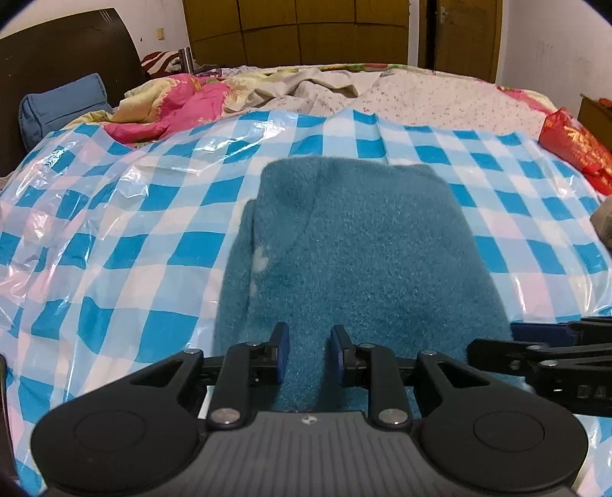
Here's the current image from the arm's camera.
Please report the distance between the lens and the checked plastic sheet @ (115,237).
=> 31.9 centimeters
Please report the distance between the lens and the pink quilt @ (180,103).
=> 60.1 centimeters
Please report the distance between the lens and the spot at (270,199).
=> 21.8 centimeters
